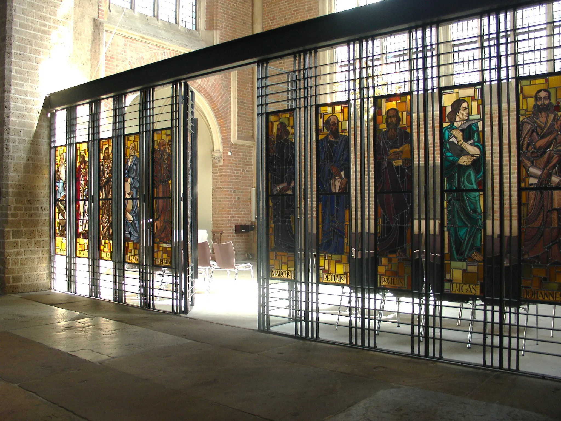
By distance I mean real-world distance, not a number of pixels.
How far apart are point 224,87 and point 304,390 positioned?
11.3 meters

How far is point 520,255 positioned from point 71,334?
172 inches

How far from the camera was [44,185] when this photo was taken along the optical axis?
8.31 m

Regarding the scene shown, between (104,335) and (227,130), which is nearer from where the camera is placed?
(104,335)

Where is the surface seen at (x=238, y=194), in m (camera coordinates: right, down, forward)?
(-1.18, -0.45, 13.93)

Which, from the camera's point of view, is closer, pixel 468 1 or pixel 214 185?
pixel 468 1

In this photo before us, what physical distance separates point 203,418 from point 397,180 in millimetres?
2598

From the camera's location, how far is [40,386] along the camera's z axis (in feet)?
12.0

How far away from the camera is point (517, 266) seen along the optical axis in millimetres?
3984

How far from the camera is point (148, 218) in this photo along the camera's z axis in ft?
22.1

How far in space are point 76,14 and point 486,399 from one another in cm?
1015

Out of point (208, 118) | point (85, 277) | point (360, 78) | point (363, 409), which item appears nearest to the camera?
point (363, 409)

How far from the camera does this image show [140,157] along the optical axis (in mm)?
6809

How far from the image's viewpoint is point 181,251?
252 inches

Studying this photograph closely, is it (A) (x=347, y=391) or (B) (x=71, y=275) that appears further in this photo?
(B) (x=71, y=275)

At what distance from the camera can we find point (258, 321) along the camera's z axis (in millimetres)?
5336

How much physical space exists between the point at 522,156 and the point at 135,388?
336cm

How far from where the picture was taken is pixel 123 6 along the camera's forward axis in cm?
1175

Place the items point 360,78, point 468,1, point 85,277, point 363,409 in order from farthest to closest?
point 85,277 > point 360,78 > point 468,1 > point 363,409

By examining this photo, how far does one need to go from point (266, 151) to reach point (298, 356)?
7.28ft

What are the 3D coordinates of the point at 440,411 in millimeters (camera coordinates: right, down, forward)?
(989, 1237, 3084)

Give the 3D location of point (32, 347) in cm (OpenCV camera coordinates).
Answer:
(-235, 129, 474)

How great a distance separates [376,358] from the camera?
4.27 m
